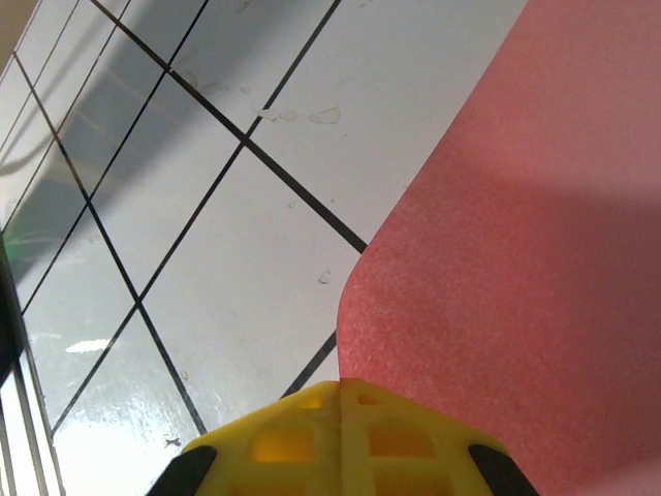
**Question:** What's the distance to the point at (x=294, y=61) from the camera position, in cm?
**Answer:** About 18.2 centimeters

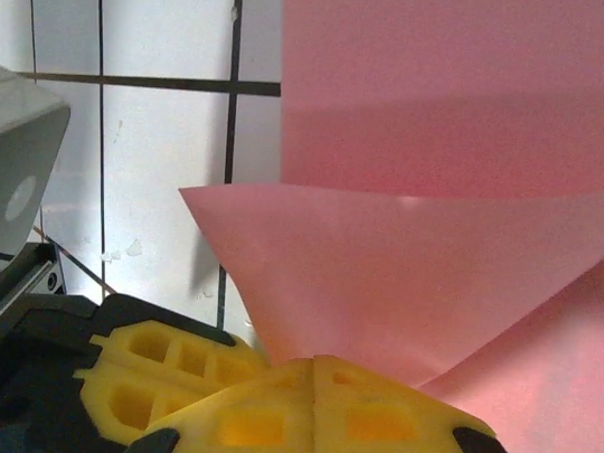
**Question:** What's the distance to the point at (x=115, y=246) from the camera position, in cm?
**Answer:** About 20.9 centimeters

